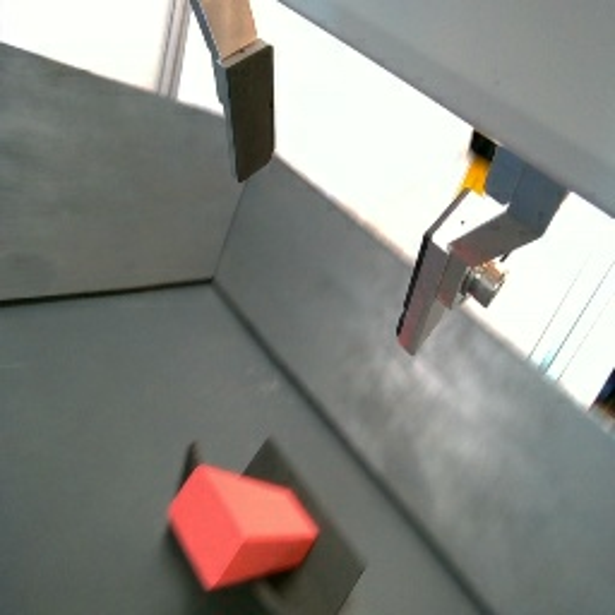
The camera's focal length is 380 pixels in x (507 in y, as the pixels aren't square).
> Please tell me the depth of the point at [207, 145] as seen from the camera. (Unit: meters) Answer in a sentence.
Its depth is about 0.587 metres.
> Checking: how far is the point at [178, 541] from the point at [147, 85], in meters? Tell me briefly.
0.909 metres
> camera to the point at [20, 558] distance pls
(Unit: meters) Answer in a sentence.
It's about 0.243 metres away.
> How far is the point at [282, 138] from me, looking through this camera, in meters? Tell me briefly.
Maybe 0.729 metres.
> Pick the farther one: the point at [464, 241] or the point at [330, 366]. Answer in a sentence.
The point at [330, 366] is further.
> Identify the one closer to the camera: the point at [147, 85] or the point at [178, 541]. Tell me briefly.
The point at [178, 541], I think.
> In three-dimensional space, how far apart are the point at [282, 138] and the point at [330, 366], in meters? Tell me briefly.
Straight line: 0.395 metres.
